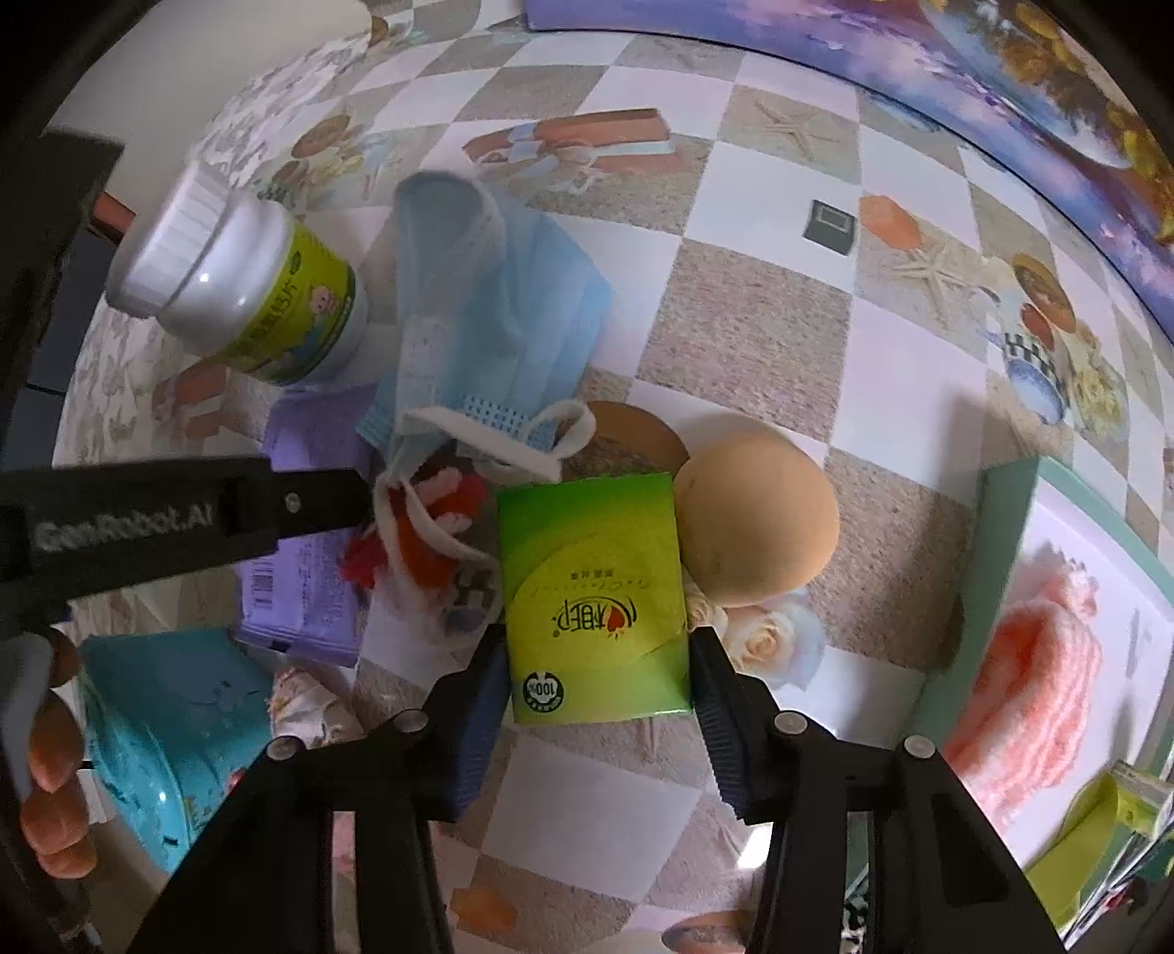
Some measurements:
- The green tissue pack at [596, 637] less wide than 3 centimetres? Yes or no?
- no
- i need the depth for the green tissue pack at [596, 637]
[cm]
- 10.8 centimetres
